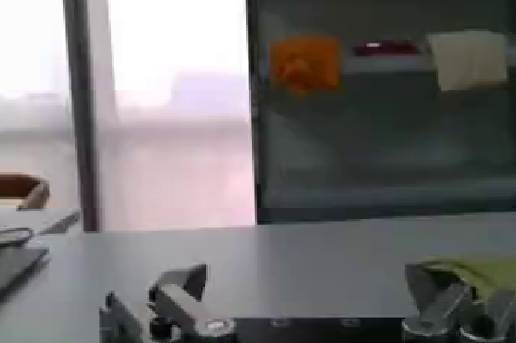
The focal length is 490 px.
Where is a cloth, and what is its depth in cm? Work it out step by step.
Pixel: (471, 62)
Endpoints: (435, 63), (506, 57)
Apparent span = √((506 - 435)² + (63 - 57)²) = 71 px
Physical span ≈ 19.5 cm
Depth = focal length × physical span / apparent span = 490 × 19.5 / 71 = 134.6 cm
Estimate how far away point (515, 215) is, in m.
0.767
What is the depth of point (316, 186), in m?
1.423
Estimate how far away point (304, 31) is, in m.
1.670
